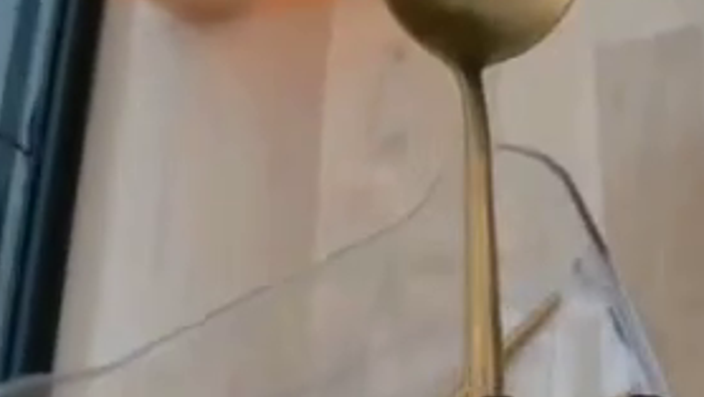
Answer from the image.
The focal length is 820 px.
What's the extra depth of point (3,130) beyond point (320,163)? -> approximately 152.5 centimetres
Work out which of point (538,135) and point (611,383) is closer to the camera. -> point (611,383)
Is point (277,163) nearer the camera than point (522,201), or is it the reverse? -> point (522,201)
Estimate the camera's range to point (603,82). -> approximately 36.2 centimetres
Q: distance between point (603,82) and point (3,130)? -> approximately 180.0 centimetres
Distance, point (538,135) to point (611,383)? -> approximately 11.9 centimetres
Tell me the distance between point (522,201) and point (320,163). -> approximately 11.1 centimetres
